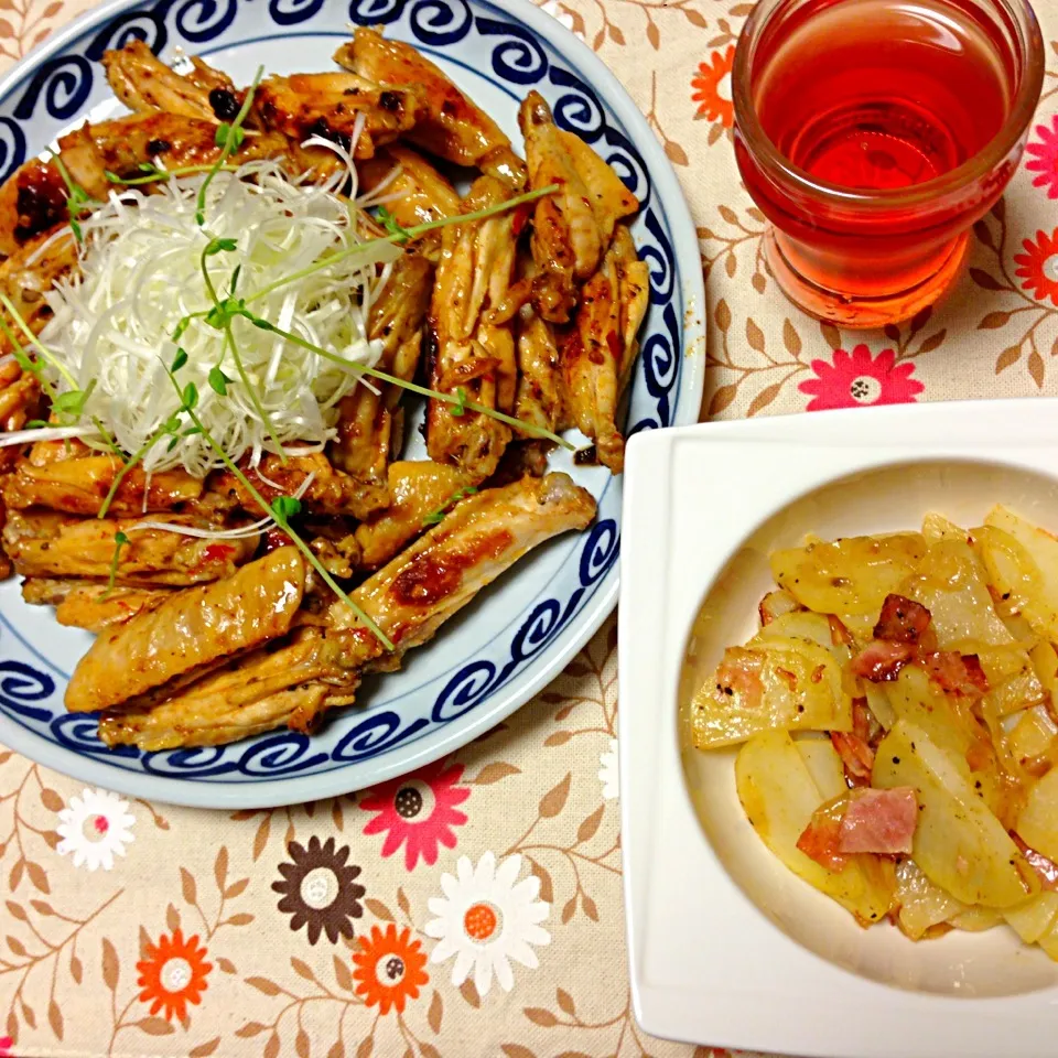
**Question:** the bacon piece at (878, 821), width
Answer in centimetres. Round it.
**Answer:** 2 centimetres.

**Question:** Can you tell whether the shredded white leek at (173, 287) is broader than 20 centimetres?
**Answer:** No.

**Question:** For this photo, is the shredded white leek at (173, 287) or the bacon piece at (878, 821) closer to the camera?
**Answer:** The bacon piece.

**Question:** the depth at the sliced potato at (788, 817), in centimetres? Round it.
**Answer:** 42 centimetres.

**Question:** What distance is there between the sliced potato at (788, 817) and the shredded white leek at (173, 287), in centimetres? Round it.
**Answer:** 27 centimetres.

